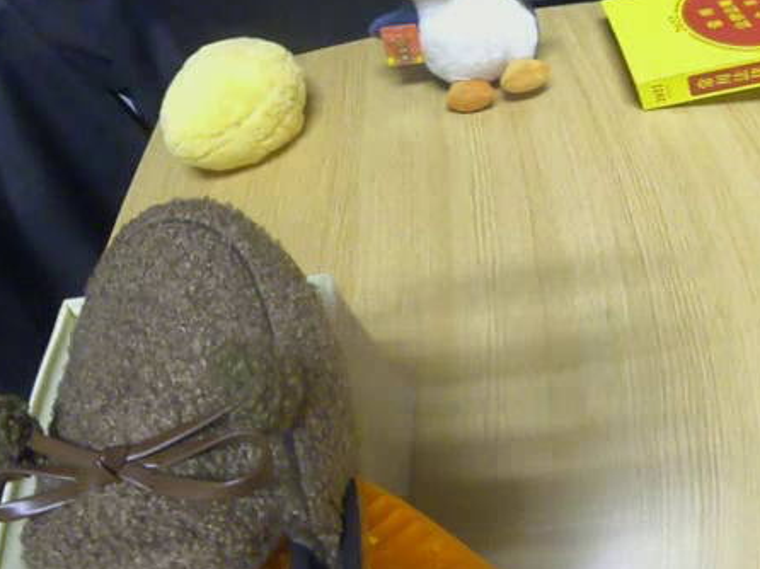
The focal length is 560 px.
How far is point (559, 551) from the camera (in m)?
0.287
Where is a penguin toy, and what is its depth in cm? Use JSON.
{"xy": [466, 12], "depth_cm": 46.5}
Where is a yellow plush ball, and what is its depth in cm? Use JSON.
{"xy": [234, 104], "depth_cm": 52.9}
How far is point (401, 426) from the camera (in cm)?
34.6
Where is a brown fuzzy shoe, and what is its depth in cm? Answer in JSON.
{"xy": [196, 399], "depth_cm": 12.8}
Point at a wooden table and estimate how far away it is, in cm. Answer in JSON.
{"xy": [665, 339], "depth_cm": 33.9}
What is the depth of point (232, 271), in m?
0.151
